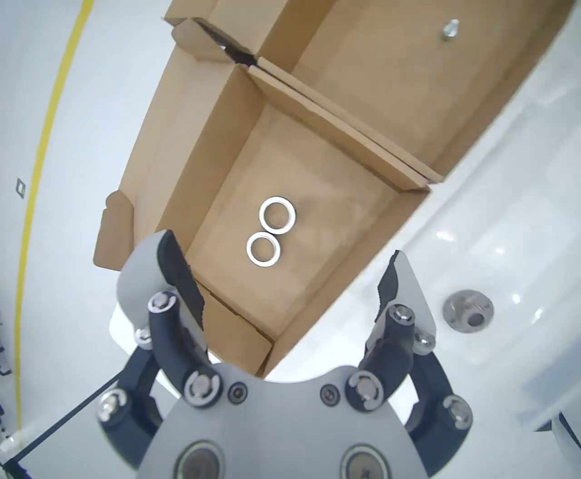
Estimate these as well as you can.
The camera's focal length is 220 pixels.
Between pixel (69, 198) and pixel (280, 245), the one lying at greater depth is pixel (69, 198).
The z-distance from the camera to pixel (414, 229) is 259 millimetres.
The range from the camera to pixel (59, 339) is 1718 millimetres.
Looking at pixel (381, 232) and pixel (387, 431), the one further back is pixel (381, 232).
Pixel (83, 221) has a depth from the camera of 1354 millimetres.
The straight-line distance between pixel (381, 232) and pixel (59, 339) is 2659 millimetres.
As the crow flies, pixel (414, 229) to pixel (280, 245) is 170 millimetres.
